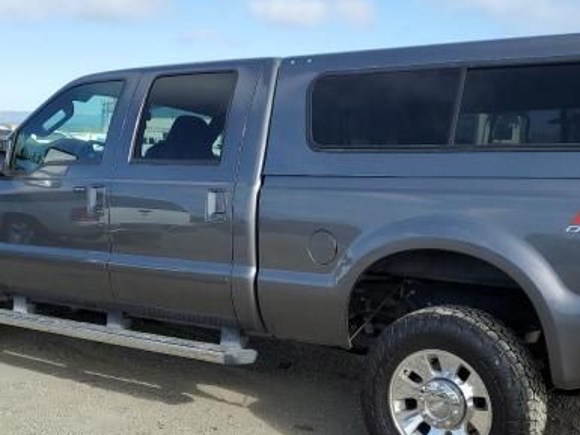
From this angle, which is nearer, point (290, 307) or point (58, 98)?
point (290, 307)

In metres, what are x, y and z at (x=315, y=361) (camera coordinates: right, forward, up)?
(0.18, 5.22, -1.01)

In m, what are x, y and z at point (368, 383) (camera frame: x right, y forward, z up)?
(0.36, 3.45, -0.77)

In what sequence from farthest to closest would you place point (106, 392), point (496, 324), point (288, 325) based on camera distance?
point (106, 392)
point (288, 325)
point (496, 324)

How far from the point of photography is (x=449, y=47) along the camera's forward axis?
347cm

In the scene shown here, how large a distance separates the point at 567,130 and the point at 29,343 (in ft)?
14.0

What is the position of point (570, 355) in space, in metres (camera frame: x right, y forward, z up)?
(1.16, 3.02, -0.57)

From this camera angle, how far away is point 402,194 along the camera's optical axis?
3.39 m

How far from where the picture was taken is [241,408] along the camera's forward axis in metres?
4.33

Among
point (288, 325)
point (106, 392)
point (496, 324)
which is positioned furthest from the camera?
point (106, 392)

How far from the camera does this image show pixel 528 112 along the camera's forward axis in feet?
10.5

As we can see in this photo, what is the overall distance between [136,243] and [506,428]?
2259 mm

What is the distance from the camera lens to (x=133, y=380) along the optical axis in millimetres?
4830

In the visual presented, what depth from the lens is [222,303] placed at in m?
3.98

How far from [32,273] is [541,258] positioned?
3.21 metres

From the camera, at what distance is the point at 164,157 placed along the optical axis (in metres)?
4.30

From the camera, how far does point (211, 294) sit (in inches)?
157

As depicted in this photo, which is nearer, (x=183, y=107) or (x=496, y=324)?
(x=496, y=324)

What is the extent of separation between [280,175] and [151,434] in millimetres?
1512

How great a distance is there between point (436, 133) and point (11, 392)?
3.00 meters

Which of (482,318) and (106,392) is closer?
(482,318)

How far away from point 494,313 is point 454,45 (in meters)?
1.30

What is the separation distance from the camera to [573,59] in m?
3.10
